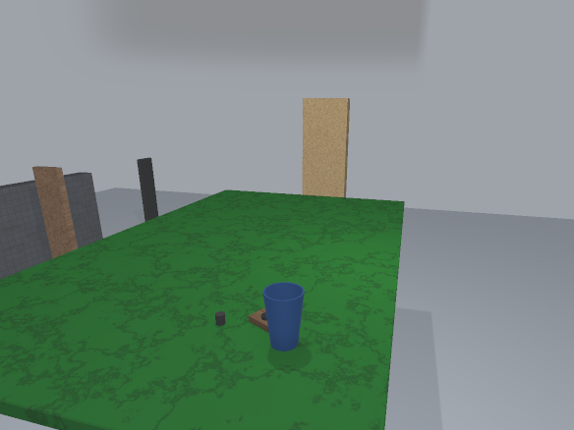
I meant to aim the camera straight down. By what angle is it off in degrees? 75 deg
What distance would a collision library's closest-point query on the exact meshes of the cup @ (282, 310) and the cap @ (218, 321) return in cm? 12 cm
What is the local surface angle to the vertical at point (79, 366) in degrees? 90 deg
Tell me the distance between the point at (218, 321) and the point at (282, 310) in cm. 19 cm
